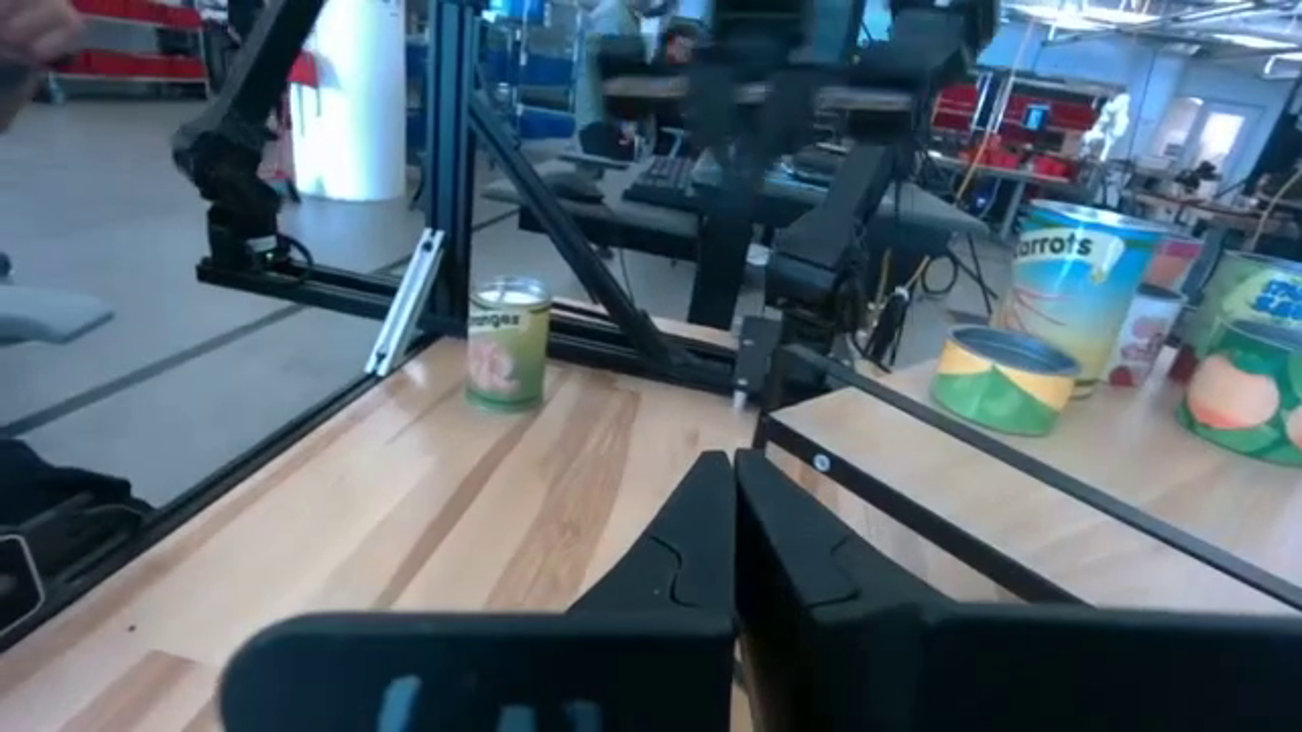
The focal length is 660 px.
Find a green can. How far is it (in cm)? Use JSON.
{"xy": [509, 301], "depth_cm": 52.1}
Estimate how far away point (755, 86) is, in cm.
35.2
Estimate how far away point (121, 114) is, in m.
5.342
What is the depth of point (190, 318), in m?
2.438
